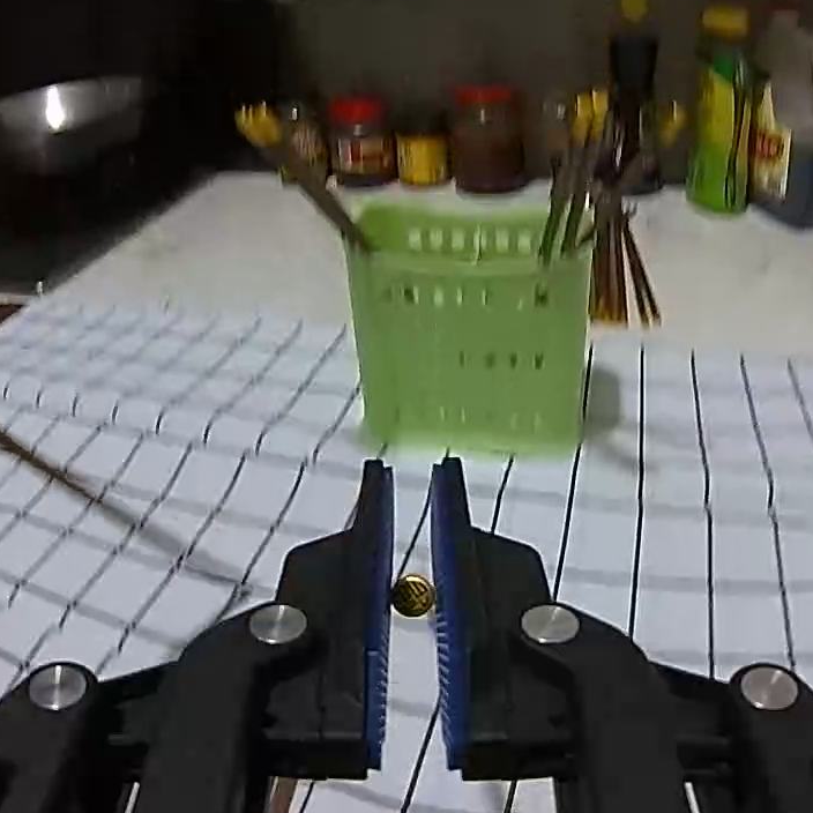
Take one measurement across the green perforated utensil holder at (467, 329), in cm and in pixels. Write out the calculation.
Real size ≈ 13.1 cm
Edge pixels: (354, 322), (584, 336)
Size in pixels = √((584 - 354)² + (336 - 322)²) = 230 px
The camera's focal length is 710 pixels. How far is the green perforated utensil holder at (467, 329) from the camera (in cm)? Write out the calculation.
Depth = focal length × real size / size in pixels = 710 × 13.1 / 230 = 40.4 cm
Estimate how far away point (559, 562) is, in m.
0.345
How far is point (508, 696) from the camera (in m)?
0.073
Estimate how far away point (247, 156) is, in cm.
101.3
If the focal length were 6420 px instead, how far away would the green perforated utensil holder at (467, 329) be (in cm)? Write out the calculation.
Depth = focal length × real size / size in pixels = 6420 × 13.1 / 230 = 365.7 cm
